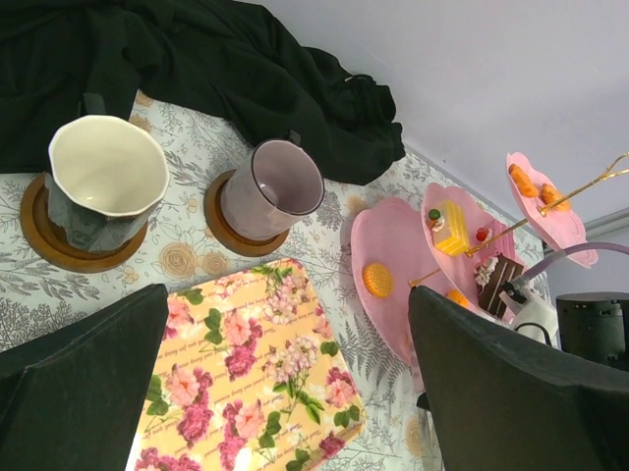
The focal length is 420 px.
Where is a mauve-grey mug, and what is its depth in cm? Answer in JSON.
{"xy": [259, 195], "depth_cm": 40.9}
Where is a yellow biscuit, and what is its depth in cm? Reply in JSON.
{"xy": [374, 272], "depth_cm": 57.9}
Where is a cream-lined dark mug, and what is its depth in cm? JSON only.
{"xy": [106, 183], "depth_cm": 38.2}
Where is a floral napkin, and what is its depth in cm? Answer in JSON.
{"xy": [254, 407], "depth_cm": 41.9}
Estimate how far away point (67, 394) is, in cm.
8.3
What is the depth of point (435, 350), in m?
0.122
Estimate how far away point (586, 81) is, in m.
0.614
